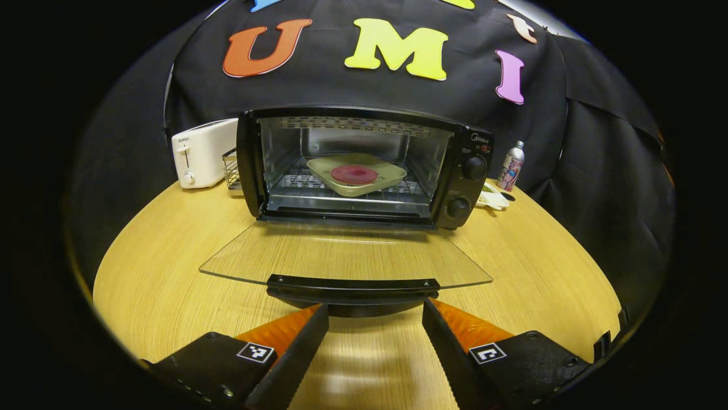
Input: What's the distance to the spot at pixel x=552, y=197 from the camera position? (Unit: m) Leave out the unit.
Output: 0.659
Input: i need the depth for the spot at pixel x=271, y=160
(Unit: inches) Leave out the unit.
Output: 10.6
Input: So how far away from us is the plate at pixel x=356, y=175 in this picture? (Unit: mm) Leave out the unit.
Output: 324
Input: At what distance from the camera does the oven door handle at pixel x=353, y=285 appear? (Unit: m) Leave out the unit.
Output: 0.141
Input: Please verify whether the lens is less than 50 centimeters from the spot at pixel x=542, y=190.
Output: no
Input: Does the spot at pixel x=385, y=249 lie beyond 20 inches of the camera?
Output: no
